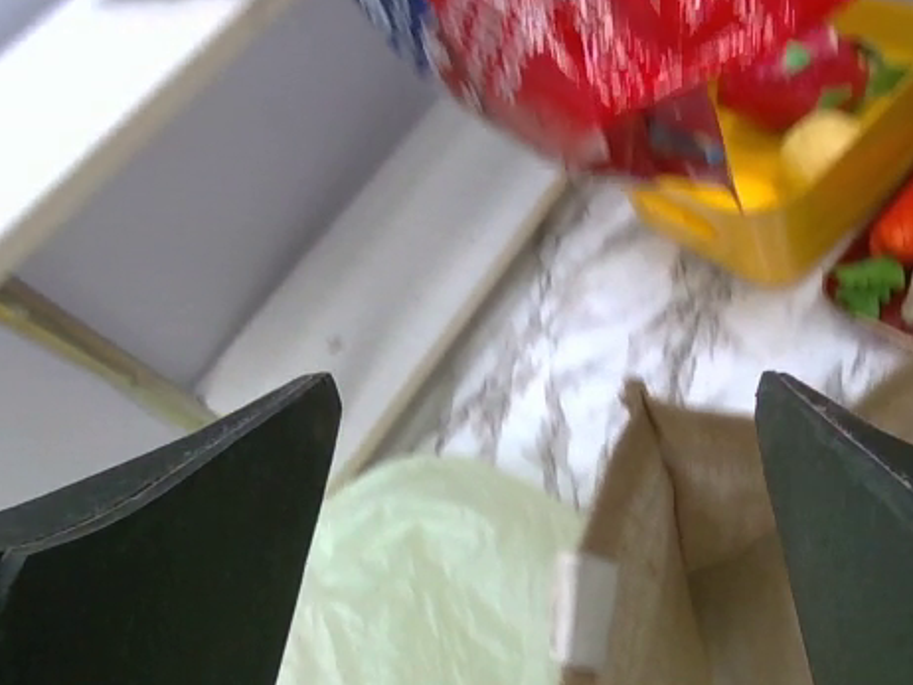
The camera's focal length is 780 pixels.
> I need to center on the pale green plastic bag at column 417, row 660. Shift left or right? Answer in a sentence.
The pale green plastic bag at column 417, row 660 lies to the gripper's left.
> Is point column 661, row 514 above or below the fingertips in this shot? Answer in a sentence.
Point column 661, row 514 appears below the fingertips in the shot.
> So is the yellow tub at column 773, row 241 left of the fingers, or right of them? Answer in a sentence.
To grasp the yellow tub at column 773, row 241, the jaws have to slide right.
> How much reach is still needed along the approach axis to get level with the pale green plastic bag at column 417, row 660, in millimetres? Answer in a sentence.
The along-axis distance from the fingertips to the pale green plastic bag at column 417, row 660 works out to 30 mm.
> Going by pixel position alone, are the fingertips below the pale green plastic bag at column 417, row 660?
No.
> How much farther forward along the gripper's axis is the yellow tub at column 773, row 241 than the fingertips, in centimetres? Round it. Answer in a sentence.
Along the gripper's pointing direction, the yellow tub at column 773, row 241 lies ahead of the fingertips by 30 cm.
